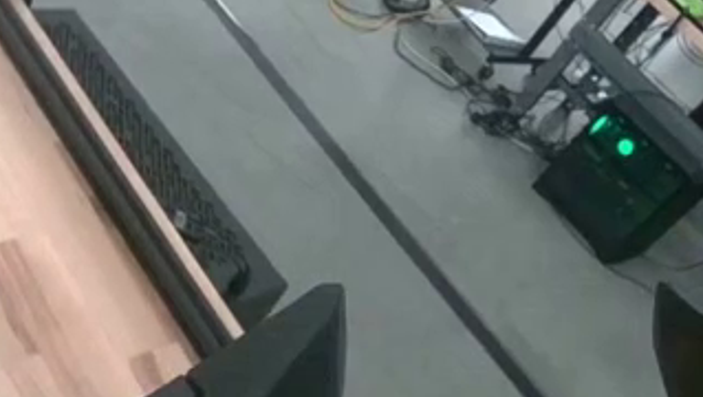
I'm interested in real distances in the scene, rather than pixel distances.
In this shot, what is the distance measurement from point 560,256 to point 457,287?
601 millimetres

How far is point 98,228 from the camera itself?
570mm

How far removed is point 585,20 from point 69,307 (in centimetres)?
260.6

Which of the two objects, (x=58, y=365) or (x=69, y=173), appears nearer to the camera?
(x=58, y=365)

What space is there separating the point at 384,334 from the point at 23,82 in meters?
1.346

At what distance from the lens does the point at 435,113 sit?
278.9 cm

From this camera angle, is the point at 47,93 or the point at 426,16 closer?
the point at 47,93

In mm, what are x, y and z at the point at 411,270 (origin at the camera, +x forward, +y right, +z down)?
(2073, 179, 207)

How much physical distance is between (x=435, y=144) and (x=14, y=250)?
2.189 metres

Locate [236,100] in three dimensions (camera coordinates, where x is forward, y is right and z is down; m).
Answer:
(2.229, -0.340, -0.300)

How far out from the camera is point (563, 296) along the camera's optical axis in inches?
93.30

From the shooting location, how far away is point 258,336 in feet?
0.287

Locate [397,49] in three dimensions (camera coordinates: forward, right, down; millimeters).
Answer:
(2998, 203, -626)

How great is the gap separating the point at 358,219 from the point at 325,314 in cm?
202.6

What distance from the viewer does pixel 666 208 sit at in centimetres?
253.5

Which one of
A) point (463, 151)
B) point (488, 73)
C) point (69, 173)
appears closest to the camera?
point (69, 173)

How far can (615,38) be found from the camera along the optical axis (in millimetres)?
2767

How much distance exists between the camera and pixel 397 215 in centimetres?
222.5

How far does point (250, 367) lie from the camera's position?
0.078 m

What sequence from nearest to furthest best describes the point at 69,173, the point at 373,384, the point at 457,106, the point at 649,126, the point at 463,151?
the point at 69,173
the point at 373,384
the point at 649,126
the point at 463,151
the point at 457,106

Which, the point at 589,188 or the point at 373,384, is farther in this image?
the point at 589,188

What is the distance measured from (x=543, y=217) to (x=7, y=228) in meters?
2.345

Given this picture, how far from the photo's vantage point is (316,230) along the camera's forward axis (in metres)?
1.999
